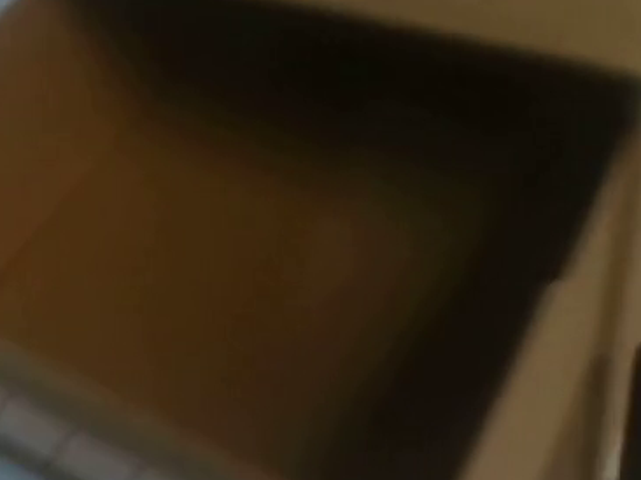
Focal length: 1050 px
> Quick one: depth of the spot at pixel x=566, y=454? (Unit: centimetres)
It's 51.3 cm away.
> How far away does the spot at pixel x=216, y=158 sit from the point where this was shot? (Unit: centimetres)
Maybe 52.6 cm.
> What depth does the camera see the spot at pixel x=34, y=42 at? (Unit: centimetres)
About 48.4 cm.
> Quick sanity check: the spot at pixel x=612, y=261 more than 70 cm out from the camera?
No.
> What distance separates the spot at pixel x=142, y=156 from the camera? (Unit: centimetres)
About 53.7 cm.
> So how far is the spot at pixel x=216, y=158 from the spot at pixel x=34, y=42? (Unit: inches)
roughly 4.1 in
